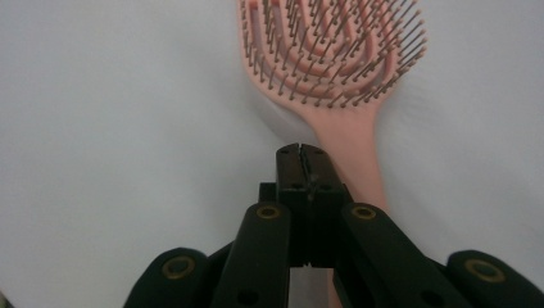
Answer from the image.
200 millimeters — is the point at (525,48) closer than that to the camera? Yes
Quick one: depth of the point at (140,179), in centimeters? I'd say 11.7 centimeters.
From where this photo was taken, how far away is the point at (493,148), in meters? About 0.127 meters from the camera.
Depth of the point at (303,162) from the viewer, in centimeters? It's 8.8 centimeters away.
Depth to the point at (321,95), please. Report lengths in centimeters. Estimated at 11.3 centimeters.
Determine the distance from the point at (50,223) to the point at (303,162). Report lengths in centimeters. It comes to 10.6 centimeters.
